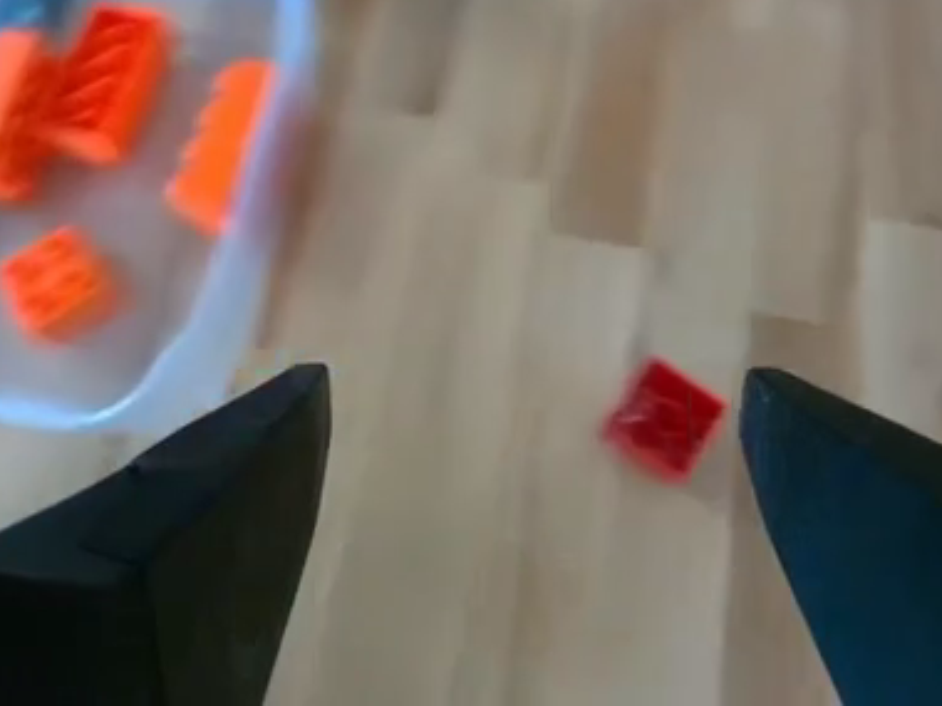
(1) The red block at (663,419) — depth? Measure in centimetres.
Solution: 28.3 centimeters
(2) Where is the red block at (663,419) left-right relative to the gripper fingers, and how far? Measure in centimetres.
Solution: right 5.4 centimeters
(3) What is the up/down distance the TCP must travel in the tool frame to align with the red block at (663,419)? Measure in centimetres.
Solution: down 9.2 centimeters
